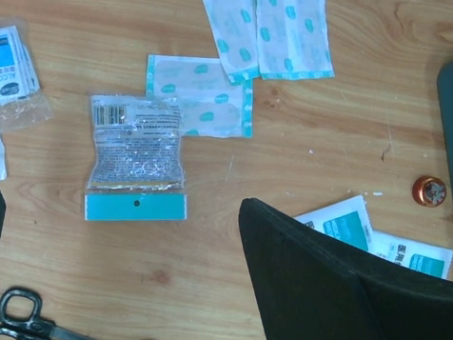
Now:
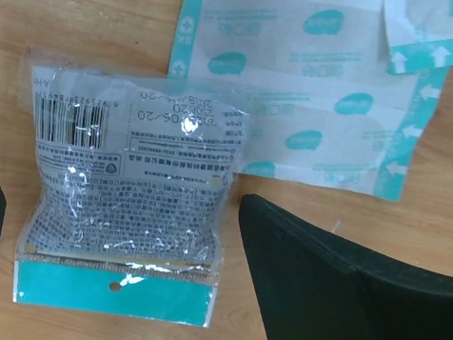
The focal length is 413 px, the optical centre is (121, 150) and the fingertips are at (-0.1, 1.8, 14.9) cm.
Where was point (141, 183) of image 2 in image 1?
[143, 138]
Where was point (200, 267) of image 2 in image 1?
[176, 183]
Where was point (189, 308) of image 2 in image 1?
[175, 210]
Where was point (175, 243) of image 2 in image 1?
[162, 167]
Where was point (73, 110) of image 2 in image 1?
[111, 109]
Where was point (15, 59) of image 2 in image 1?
[81, 97]
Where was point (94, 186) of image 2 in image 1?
[123, 141]
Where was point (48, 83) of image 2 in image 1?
[99, 100]
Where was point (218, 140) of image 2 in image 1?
[170, 115]
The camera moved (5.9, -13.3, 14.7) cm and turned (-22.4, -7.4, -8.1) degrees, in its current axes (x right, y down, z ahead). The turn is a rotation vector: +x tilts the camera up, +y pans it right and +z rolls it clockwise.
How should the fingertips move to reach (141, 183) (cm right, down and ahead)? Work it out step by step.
Match in image 1: (143, 138)
Lens distortion: small
Without the rotation = (143, 138) rotated by (22.4, 7.4, 8.1) degrees = (216, -28)
Shift in y = -28 - 183 = -211 px
Pixels from centre = -28 - 150 = -178 px
Depth = (focal length * move down - pixels from centre * move ahead) / shift = (413 * (-13.3) - (-178) * 14.7) / (-211) = (-5492.9 - (-2616.6)) / (-211) = -2876.3 / (-211) = 13.6 cm
Right of the camera = (x - centre x) * depth / focal length = (141 - 121) * 13.6 / 413 = 0.7 cm
Down from the camera = (y - centre y) * depth / focal length = (183 - 150) * 13.6 / 413 = 1.1 cm
From the fingertips = (right, down, depth) - fingertips = (0.7, 1.1, 13.6) - (-0.1, 1.8, 14.9) = (0.8, -0.7, -1.3) cm
If I closed now, would that point be between the fingertips? maybe
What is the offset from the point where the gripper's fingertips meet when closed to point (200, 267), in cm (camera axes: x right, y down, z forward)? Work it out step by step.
Match in image 1: (176, 183)
Lens distortion: small
Without the rotation = (176, 183) rotated by (22.4, 7.4, 8.1) degrees = (242, 28)
Shift in y = 28 - 267 = -239 px
Pixels from centre = 28 - 150 = -122 px
Depth = (focal length * move down - pixels from centre * move ahead) / shift = (413 * (-13.3) - (-122) * 14.7) / (-239) = (-5492.9 - (-1793.4)) / (-239) = -3699.5 / (-239) = 15.5 cm
Right of the camera = (x - centre x) * depth / focal length = (200 - 121) * 15.5 / 413 = 3.0 cm
Down from the camera = (y - centre y) * depth / focal length = (267 - 150) * 15.5 / 413 = 4.4 cm
From the fingertips = (right, down, depth) - fingertips = (3.0, 4.4, 15.5) - (-0.1, 1.8, 14.9) = (3.1, 2.6, 0.6) cm
If I closed now, would that point be between the fingertips? no
